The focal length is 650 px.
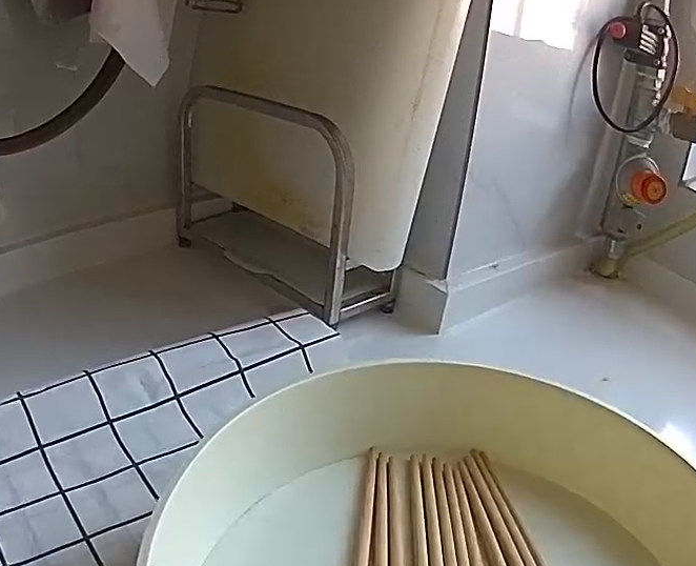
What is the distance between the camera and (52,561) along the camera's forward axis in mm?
277

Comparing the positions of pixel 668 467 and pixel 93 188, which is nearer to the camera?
pixel 668 467

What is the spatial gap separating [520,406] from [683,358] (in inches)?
13.01

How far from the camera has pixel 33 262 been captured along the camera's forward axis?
1.732 ft

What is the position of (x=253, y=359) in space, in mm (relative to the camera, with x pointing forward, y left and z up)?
(429, 63, -51)

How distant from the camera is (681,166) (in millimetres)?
646

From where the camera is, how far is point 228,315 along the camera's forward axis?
0.519 meters

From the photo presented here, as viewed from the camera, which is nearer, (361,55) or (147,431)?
(147,431)

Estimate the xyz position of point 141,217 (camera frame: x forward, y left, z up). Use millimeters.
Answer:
(596, 194, 68)

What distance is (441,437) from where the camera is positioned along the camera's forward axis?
1.163ft

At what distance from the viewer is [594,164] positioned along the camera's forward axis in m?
0.664

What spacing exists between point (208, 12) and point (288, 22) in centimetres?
11.1

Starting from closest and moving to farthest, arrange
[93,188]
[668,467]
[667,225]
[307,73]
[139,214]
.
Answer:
[668,467]
[307,73]
[93,188]
[139,214]
[667,225]

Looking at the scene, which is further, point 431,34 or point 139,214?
point 139,214

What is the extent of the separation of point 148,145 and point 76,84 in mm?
100

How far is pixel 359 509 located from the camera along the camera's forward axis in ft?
1.021

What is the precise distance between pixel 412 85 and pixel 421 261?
164 mm

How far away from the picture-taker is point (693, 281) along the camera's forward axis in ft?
2.165

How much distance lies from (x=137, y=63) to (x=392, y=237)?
22.3cm

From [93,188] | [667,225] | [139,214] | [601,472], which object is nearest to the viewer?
[601,472]

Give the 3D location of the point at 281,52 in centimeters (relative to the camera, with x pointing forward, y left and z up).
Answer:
(49.5, 4.8, 18.8)

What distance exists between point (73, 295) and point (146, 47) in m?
0.224

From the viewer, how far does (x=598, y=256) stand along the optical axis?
28.17 inches
